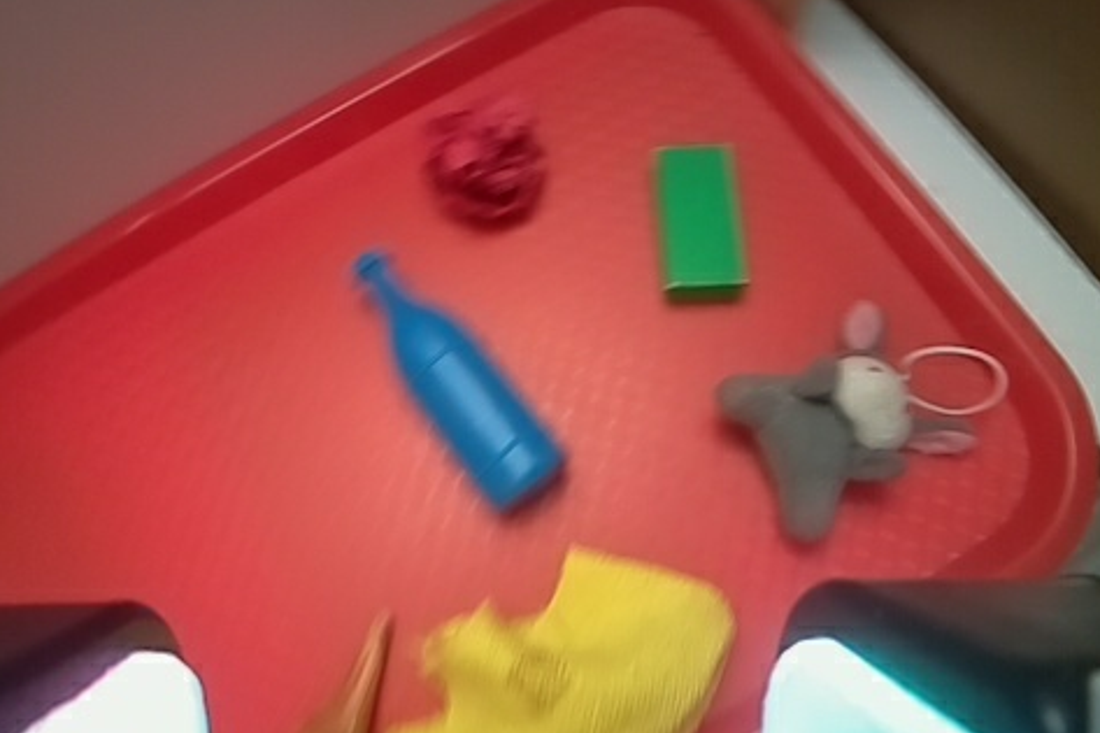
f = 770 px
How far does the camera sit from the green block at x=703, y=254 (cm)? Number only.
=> 29.0
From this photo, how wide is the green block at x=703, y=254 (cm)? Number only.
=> 3.1
